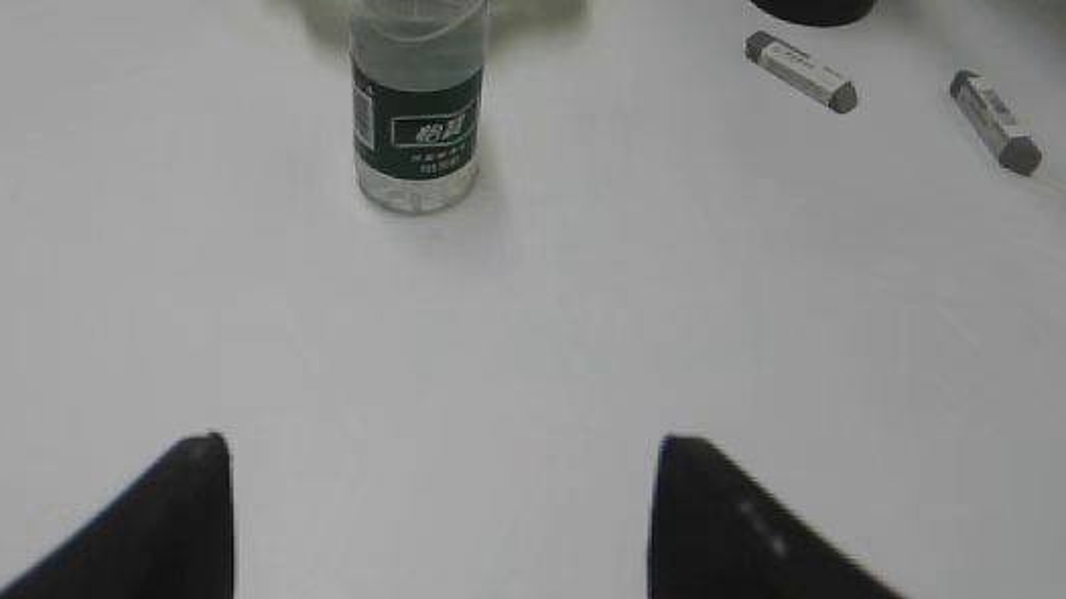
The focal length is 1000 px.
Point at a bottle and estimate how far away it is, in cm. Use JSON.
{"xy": [419, 23], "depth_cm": 39.2}
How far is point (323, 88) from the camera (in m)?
0.53
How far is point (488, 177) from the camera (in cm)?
48.5
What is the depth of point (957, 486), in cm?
38.0
